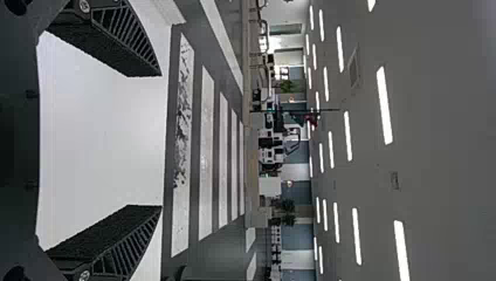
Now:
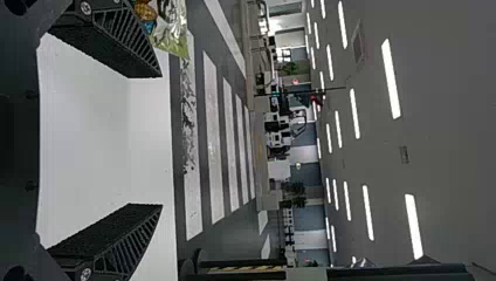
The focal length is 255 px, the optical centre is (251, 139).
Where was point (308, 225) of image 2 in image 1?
[296, 244]
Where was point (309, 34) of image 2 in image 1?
[307, 55]
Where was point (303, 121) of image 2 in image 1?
[297, 138]
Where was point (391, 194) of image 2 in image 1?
[380, 219]
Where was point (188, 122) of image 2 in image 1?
[182, 135]
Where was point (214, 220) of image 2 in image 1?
[201, 236]
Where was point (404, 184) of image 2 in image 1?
[393, 210]
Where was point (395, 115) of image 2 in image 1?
[387, 141]
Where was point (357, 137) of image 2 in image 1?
[349, 159]
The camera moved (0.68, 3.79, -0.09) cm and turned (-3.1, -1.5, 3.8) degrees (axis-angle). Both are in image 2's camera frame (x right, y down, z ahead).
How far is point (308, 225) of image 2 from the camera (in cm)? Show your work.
Same point in image 1: (296, 244)
Lens distortion: small
Corrected for the turn = (296, 244) rotated by (3.1, 1.5, -3.8) degrees = (308, 225)
Shift in x = 308 - 308 = 0 px, too small to triangulate
Depth ≈ 1309.2 cm
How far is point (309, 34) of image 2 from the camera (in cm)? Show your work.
Same point in image 1: (307, 55)
Lens distortion: small
Corrected for the turn = (307, 55) rotated by (3.1, 1.5, -3.8) degrees = (309, 35)
Shift in y = 35 - 34 = 1 px, too small to triangulate
Depth ≈ 1135.7 cm
